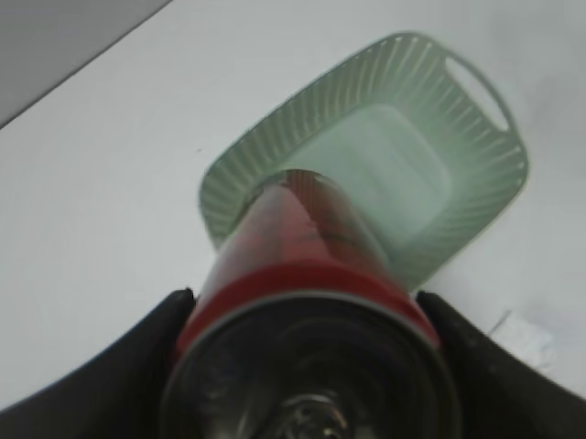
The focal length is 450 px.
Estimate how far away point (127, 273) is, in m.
0.38
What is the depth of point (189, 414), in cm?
8.4
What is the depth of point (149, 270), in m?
0.38
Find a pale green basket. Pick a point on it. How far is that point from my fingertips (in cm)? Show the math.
Where the fingertips would meet: at (304, 328), depth ≈ 12.0 cm
Pale green basket: at (476, 128), depth ≈ 36.9 cm
Forward = object depth - fingertip depth = 36.9 - 12.0 = 24.9 cm
Right of the fingertips ≈ 14.5 cm
Down from the fingertips ≈ -9.7 cm
Total distance = √(forward² + right² + down²) = √(24.9² + 14.5² + (-9.7)²) = 30.4 cm
